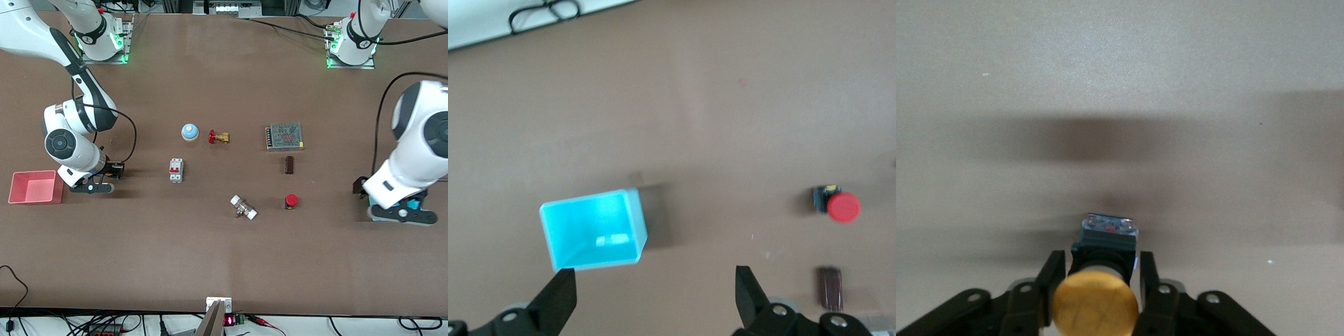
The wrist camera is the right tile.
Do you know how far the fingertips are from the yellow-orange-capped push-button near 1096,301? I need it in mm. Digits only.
52
